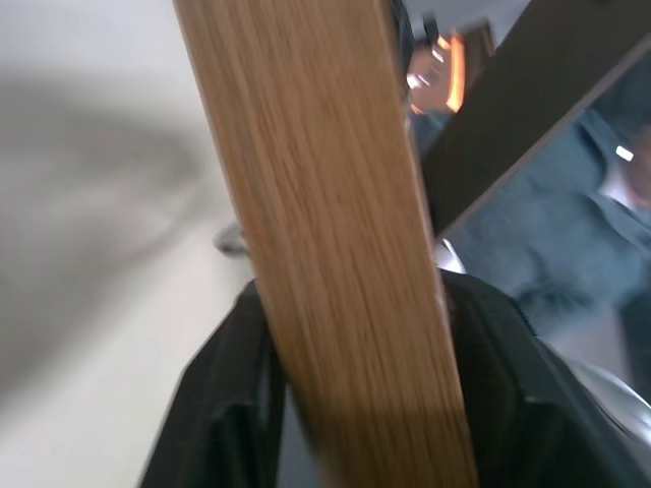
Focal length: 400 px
The estimated depth of the light-wood rail located at 326,234 from the camera is 0.066 m.
Pixel 215,48 sits 0.067 m from the camera.
The straight-line distance between pixel 201,54 and the light-wood rail located at 326,234 is 0.037 m.
From where the picture was taken, pixel 278,141 is about 0.067 m away.
